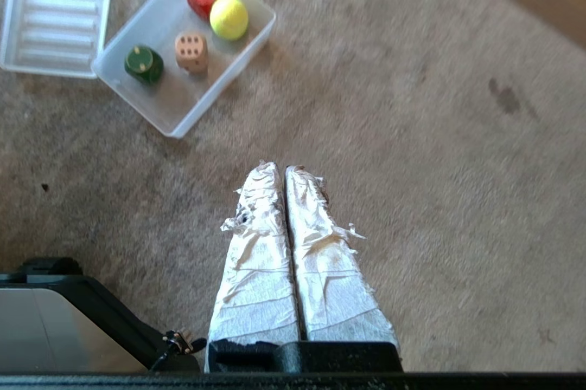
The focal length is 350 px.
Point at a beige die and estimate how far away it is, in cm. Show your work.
Location: (191, 51)
Opposite edges: (189, 33), (193, 73)
Size in the image = √((193 - 189)² + (73 - 33)²) = 40 px
Physical size ≈ 6.6 cm
Depth = focal length · physical size / size in the image = 350 · 6.6 / 40 = 57.8 cm
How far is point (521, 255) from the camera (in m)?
0.63
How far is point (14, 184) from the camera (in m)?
0.64
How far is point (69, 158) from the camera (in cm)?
64.1
